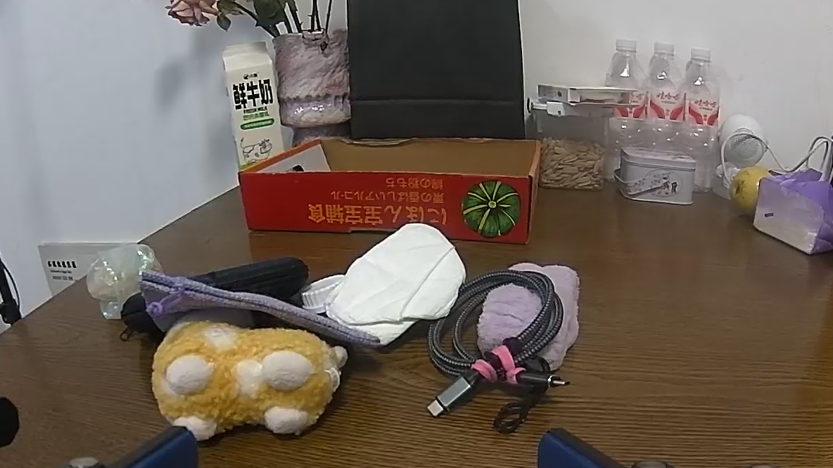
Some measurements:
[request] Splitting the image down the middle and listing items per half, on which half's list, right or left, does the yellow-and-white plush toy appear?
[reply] Left.
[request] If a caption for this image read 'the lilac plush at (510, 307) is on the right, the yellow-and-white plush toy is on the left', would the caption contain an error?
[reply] No.
